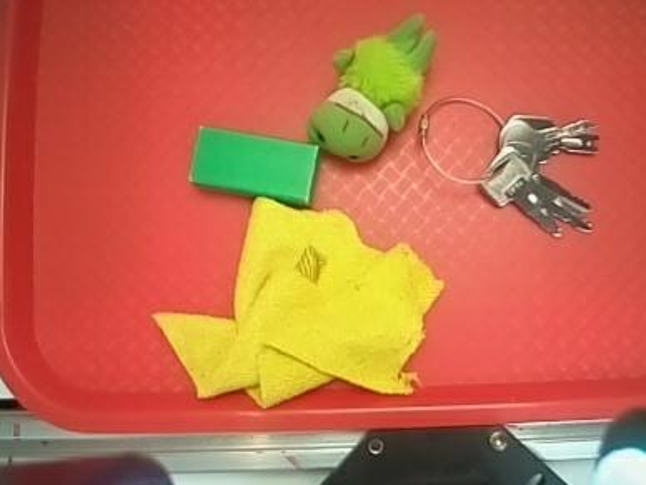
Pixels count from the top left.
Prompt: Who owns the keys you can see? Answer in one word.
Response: Unknown

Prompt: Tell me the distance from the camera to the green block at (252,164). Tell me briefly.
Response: Approximately 26.5 cm.

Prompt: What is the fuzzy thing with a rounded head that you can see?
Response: It is a small plush toy.

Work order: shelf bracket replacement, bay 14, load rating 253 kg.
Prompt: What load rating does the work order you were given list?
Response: 253 kg

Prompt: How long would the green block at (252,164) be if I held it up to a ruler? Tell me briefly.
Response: 6.3 cm or so.

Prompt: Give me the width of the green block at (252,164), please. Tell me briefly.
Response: About 3.0 cm, judging by the image.

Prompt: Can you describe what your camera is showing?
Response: A red tray holds a green box, a fuzzy green plush toy, a ring of keys and a crumpled yellow cloth.

